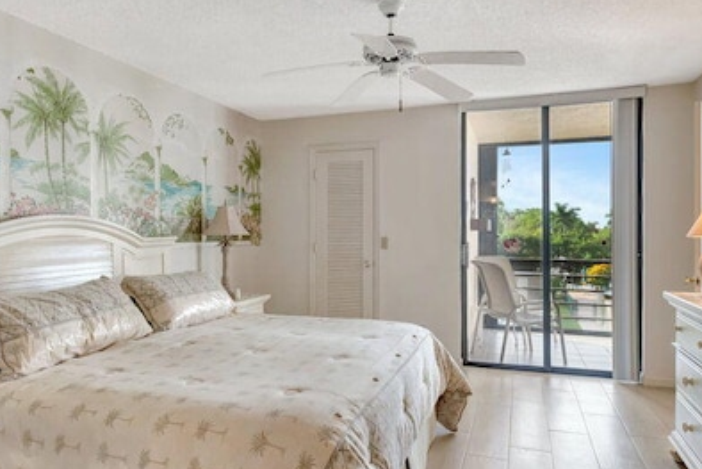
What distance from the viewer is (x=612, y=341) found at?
4.36 m

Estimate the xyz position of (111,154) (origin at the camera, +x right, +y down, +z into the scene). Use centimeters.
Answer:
(-159, -53, 325)

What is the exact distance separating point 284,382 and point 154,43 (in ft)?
7.45

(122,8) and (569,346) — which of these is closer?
(122,8)

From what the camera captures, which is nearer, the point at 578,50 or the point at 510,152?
the point at 578,50

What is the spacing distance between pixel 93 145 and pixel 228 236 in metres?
1.47

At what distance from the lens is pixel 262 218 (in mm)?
5243

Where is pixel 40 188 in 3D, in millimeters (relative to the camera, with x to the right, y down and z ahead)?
(-1774, -265, 2771)

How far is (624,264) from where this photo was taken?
428 cm

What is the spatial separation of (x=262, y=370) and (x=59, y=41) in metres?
2.33

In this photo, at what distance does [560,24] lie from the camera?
2843 millimetres

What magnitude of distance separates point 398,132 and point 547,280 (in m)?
1.93

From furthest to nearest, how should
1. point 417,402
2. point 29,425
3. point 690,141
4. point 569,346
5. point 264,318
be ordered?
1. point 569,346
2. point 690,141
3. point 264,318
4. point 417,402
5. point 29,425

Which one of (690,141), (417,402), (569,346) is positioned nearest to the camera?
(417,402)

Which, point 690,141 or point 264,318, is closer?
point 264,318

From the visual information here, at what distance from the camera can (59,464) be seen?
1.59m

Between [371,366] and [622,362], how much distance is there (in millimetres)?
3066

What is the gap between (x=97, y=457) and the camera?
5.12ft

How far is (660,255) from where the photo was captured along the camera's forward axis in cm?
415

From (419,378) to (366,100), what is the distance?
2.79 m

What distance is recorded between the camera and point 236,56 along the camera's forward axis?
128 inches

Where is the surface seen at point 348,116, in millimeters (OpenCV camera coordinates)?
(-37, -1177, 4995)

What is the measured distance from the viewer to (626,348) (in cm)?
426
